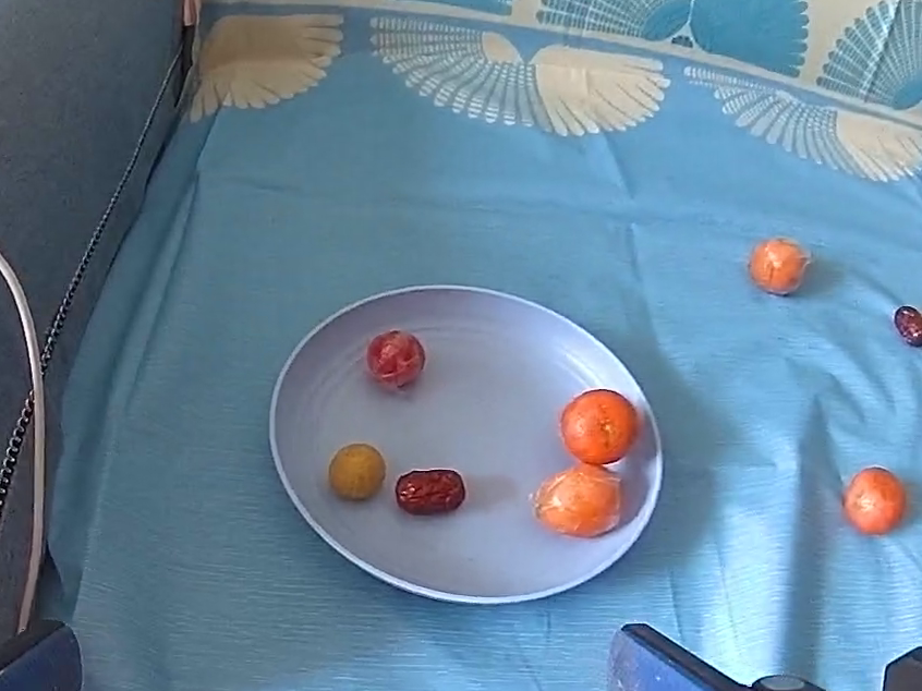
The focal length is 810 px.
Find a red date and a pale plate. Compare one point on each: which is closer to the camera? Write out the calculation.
Red date: pixel (429, 489), depth ≈ 37.0 cm
Pale plate: pixel (496, 382), depth ≈ 42.8 cm
Comparison: 37.0 < 42.8
Closer: red date
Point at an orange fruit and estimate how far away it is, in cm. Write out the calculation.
Position in the image: (599, 426)
Edges: (599, 389), (599, 464)
Apparent size = 464 - 389 = 75 px
True size ≈ 3.6 cm
Depth = focal length × true size / apparent size = 810 × 3.6 / 75 = 38.9 cm
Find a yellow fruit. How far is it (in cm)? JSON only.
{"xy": [358, 470], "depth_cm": 37.4}
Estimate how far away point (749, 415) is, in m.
0.423
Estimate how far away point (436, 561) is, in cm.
36.3
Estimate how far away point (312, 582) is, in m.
0.356
